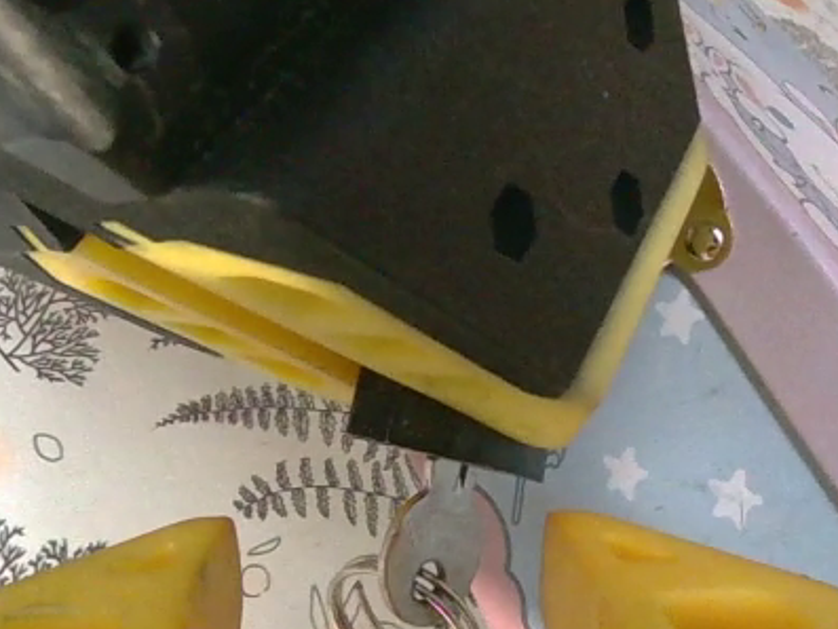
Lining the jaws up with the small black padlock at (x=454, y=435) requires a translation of 0.7 cm to the right and 1.2 cm up.
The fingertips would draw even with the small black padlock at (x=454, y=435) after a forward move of 0.7 cm.
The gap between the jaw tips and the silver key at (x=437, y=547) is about 1.8 cm.
